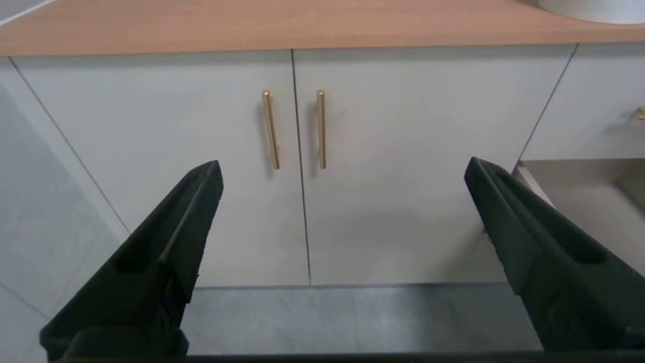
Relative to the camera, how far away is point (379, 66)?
1.543 feet

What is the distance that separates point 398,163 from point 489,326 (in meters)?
0.633

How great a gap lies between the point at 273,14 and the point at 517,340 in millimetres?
995

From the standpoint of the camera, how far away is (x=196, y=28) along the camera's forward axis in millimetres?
444

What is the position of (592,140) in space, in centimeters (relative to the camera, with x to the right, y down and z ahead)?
(48.5, -8.0, 58.4)

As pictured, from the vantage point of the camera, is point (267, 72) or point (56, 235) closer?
point (267, 72)

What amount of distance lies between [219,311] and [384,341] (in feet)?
1.546

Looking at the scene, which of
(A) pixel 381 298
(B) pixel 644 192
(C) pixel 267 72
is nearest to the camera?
(C) pixel 267 72

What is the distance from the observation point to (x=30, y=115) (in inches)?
20.39

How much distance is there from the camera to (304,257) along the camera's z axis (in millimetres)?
808

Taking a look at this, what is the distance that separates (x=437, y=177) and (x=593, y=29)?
0.309 meters

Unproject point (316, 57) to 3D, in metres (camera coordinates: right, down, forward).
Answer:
(-0.005, -0.177, 0.459)

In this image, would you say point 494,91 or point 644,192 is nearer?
point 494,91

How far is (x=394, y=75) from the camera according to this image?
0.482m

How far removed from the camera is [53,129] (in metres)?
0.536

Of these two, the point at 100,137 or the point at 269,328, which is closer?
the point at 100,137

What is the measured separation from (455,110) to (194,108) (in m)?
0.412

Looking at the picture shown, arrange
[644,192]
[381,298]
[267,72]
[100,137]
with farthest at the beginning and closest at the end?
1. [381,298]
2. [644,192]
3. [100,137]
4. [267,72]

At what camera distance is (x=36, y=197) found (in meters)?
0.546

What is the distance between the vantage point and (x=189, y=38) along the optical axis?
0.432 m

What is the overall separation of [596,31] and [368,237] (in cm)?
52.6

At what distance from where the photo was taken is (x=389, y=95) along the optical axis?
19.87 inches

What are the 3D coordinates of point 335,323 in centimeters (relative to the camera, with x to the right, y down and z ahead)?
(4.0, 38.7, 92.6)
